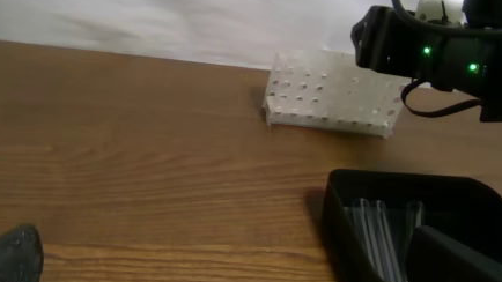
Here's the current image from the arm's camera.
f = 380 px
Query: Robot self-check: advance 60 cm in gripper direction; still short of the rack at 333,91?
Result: No.
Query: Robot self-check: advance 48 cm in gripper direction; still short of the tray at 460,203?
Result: No.
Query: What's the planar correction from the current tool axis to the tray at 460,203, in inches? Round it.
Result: Right by 9 in, down by 7 in.
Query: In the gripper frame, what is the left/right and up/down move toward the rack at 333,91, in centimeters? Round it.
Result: Right by 12 cm, down by 12 cm.
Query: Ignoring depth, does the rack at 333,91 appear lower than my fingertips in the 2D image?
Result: No.
